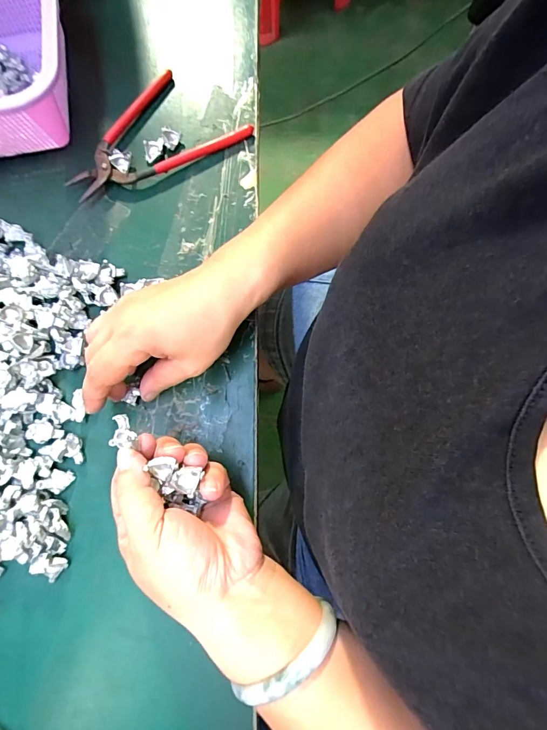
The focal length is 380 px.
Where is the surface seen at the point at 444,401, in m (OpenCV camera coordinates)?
(0.067, 0.015, 0.150)

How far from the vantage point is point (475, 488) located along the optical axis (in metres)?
0.14

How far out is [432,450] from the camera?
0.14 metres

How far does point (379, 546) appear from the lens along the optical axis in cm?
15.5

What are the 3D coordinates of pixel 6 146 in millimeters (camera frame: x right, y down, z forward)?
(-240, -196, 343)

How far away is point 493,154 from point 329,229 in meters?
0.13

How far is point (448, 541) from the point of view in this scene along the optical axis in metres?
0.14

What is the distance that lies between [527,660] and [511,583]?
0.02 m

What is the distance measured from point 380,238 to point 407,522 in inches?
5.15

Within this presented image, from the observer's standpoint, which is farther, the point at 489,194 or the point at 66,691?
the point at 66,691

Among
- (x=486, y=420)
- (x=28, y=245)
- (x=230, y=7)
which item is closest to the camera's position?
(x=486, y=420)

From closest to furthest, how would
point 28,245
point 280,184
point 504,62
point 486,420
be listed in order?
point 486,420 < point 504,62 < point 28,245 < point 280,184

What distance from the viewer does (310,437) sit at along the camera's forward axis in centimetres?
23.1

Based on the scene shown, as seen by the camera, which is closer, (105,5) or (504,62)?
(504,62)

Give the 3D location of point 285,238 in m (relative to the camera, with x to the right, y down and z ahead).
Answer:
(0.008, -0.087, 0.262)

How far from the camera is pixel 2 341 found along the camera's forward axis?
0.29 metres

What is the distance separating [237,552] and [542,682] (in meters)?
0.14

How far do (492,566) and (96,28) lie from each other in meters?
0.54

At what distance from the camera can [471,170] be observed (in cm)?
16.0

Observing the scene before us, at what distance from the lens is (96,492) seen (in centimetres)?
28.6

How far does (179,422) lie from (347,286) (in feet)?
0.55

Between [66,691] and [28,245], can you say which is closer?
[66,691]

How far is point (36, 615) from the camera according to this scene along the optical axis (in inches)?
10.52
